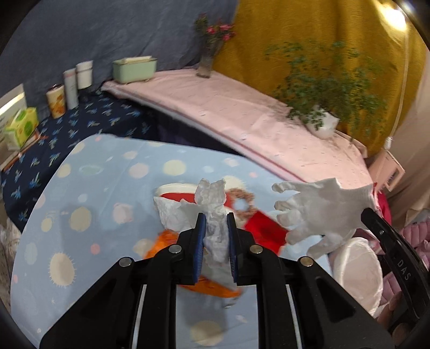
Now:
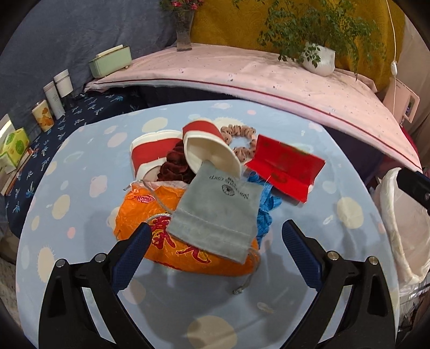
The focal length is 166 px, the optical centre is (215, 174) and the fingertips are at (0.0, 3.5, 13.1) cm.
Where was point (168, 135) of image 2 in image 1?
[189, 190]
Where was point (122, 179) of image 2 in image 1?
[146, 216]
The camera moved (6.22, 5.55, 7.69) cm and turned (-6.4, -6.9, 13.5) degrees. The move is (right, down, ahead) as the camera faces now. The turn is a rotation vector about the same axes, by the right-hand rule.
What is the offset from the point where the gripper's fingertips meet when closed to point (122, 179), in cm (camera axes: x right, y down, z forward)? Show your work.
Match in image 1: (146, 216)
Lens distortion: too large to triangulate
Depth by eye ≈ 21.2 cm
Right of the camera ≈ -13.4 cm
Down from the camera ≈ 0.8 cm
Offset = (right, down, depth) - fingertips = (-13.4, 0.8, 21.2) - (0.0, 3.5, 13.1) = (-13.4, -2.7, 8.1) cm
Is that point where the fingertips would close? no
